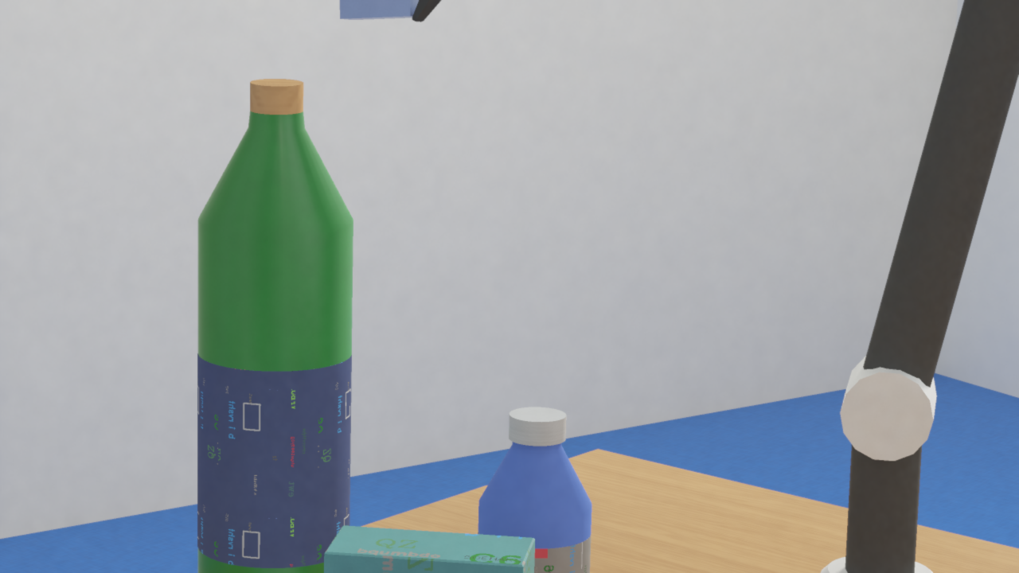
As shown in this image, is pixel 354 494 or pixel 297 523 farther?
pixel 354 494

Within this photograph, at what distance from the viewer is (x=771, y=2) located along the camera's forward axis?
5473mm

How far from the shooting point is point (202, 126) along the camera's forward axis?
4.748 meters

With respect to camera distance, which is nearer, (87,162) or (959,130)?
(959,130)

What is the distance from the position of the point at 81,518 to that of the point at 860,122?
187.4 cm

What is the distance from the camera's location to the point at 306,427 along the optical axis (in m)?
1.559

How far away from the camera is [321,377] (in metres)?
1.558

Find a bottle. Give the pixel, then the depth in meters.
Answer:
[540,494], 1.440 meters

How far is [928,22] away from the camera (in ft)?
18.840

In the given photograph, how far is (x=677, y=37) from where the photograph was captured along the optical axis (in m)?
5.344

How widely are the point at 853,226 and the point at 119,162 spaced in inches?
68.08

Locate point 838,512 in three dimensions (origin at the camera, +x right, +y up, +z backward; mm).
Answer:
(219, -150, -1843)

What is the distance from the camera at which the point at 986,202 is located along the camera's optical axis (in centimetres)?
577.6

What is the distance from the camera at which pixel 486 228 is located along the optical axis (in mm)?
5155

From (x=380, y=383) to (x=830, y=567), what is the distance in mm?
3489

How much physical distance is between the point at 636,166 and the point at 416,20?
12.388 ft

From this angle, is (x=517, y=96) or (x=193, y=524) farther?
(x=517, y=96)

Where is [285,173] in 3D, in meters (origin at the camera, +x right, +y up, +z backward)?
(-0.124, 0.063, -1.540)
